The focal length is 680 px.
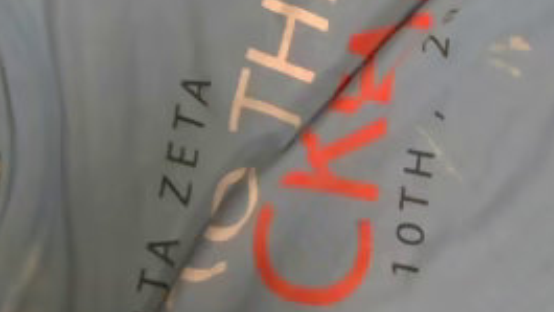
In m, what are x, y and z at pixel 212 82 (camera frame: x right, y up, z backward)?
(-0.029, 0.033, -0.316)

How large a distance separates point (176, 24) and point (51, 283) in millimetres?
130

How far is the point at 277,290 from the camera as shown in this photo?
319 mm

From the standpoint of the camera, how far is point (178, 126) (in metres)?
0.316

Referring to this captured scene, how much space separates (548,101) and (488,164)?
0.044 m

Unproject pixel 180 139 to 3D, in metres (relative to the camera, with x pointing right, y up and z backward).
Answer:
(-0.043, 0.007, -0.316)

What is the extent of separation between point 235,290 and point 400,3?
156 mm

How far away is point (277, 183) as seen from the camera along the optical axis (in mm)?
319

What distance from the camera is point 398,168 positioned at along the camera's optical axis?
0.322 metres

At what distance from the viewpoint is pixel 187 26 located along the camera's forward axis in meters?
0.315

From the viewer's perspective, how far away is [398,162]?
32.2 centimetres

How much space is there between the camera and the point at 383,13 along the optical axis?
321 mm

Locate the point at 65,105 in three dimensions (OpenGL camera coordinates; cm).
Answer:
(-9.4, 2.2, -31.3)

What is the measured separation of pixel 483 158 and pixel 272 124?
0.104m

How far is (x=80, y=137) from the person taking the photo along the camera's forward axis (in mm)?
313

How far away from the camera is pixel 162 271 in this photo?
317mm

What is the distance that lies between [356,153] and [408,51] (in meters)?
0.055

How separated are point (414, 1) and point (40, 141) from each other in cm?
18.4
